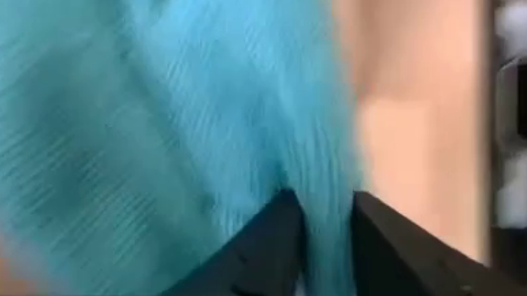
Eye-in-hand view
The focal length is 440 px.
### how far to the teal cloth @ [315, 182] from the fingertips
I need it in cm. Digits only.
1.3

